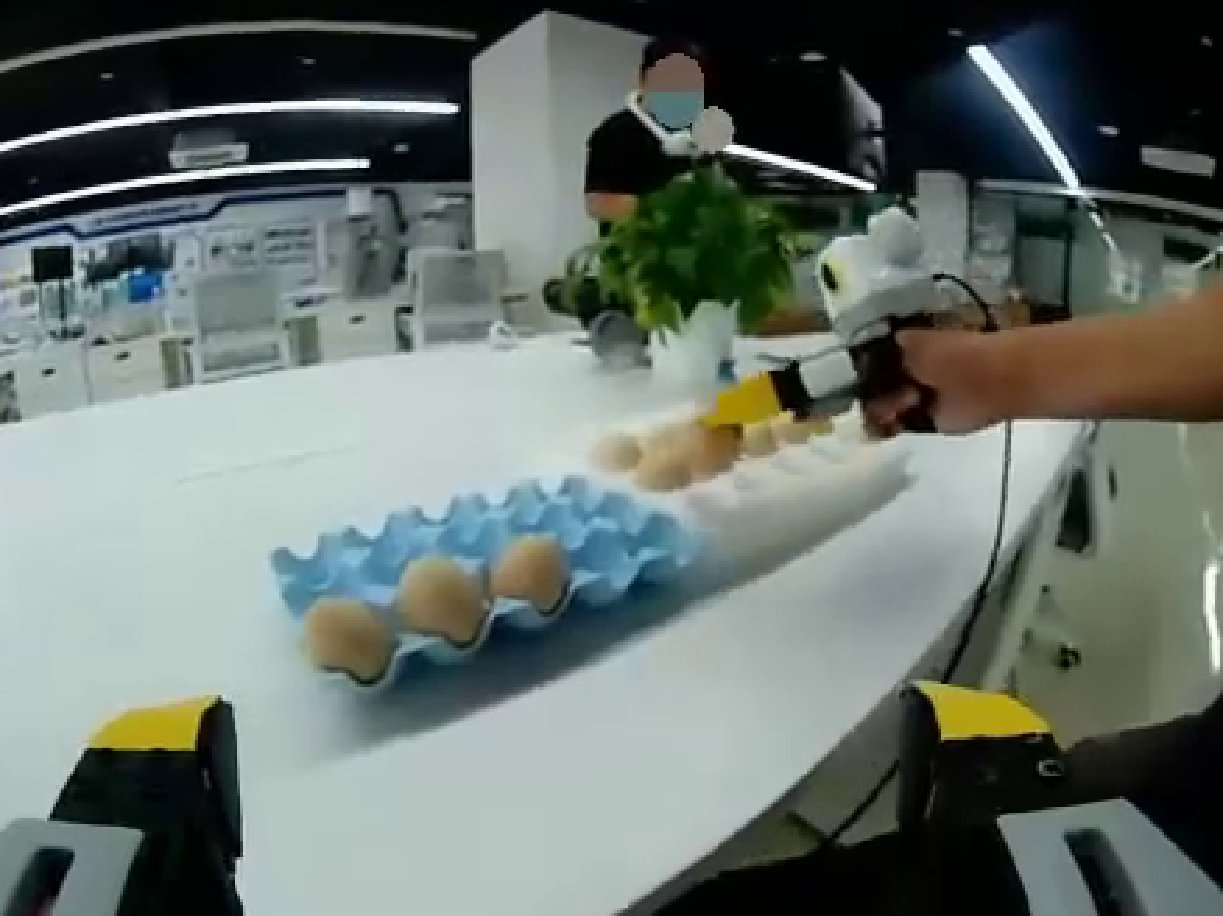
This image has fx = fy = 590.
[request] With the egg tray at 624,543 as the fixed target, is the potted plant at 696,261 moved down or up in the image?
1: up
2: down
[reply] 2: down
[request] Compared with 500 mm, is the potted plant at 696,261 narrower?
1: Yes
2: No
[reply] 1: Yes
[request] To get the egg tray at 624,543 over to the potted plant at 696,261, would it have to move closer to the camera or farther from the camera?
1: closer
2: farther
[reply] 2: farther
